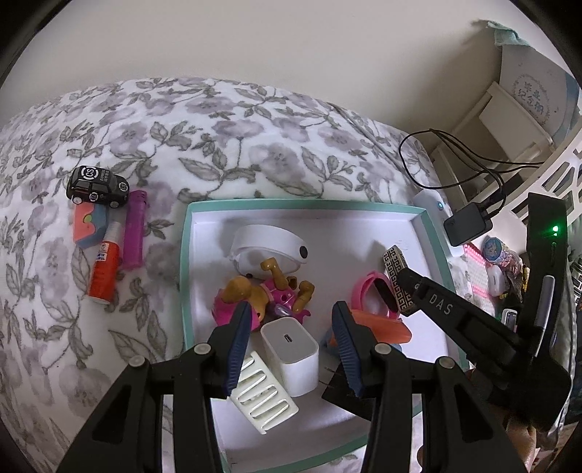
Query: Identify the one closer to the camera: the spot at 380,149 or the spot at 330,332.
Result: The spot at 330,332
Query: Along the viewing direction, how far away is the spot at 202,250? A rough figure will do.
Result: Approximately 19 centimetres
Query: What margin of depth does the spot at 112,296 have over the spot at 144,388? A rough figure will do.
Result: Approximately 10 centimetres
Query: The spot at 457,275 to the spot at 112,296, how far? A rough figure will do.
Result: Approximately 45 centimetres
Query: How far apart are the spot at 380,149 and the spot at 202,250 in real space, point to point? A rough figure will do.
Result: Approximately 34 centimetres
